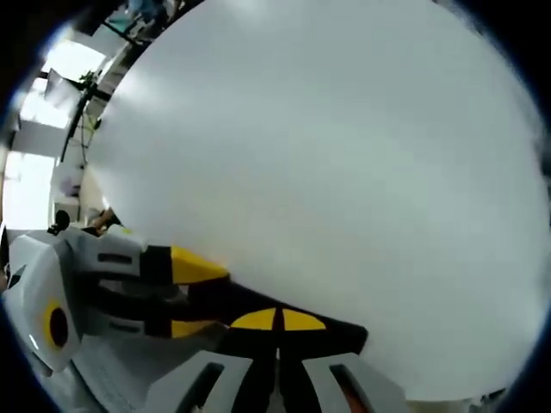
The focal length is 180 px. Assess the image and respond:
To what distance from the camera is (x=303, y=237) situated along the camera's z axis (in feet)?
0.44

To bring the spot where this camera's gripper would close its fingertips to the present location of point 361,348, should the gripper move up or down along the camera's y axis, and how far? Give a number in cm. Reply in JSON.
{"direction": "down", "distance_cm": 3.4}

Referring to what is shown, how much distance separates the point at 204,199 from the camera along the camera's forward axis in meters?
0.16

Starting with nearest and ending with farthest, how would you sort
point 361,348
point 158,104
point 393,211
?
point 361,348
point 393,211
point 158,104

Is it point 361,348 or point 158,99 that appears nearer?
point 361,348

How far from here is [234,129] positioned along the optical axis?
153 mm

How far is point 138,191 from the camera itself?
0.629 feet

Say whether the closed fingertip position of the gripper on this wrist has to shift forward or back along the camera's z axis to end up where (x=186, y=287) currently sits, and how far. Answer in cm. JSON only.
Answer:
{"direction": "forward", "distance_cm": 2.7}

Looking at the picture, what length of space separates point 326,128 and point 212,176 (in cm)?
10.9

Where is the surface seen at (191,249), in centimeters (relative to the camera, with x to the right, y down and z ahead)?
(-8.2, 2.7, 16.1)

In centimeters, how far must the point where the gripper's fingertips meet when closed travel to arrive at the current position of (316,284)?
2.1

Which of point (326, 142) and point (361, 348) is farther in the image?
point (326, 142)

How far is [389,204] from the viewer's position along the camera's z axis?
11.8 cm

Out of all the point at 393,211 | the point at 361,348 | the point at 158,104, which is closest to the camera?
the point at 361,348

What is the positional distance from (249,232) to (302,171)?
0.06 meters

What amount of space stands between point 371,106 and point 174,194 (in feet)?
0.69

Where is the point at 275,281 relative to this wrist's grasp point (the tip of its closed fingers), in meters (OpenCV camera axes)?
(-0.012, -0.008, 0.011)

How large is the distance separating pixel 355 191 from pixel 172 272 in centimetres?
14.2

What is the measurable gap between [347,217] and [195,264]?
0.11m

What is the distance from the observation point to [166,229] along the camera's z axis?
0.564 ft

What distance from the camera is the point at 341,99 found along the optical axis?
0.419 ft

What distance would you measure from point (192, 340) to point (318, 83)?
28.4 cm

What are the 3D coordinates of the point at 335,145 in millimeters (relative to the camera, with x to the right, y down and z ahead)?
(46, -60, 130)

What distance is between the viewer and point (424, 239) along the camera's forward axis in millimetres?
109

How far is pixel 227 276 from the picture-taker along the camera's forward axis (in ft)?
0.47

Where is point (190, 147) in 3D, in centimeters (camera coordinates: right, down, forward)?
(-9.1, -7.9, 16.7)

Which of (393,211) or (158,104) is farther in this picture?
(158,104)
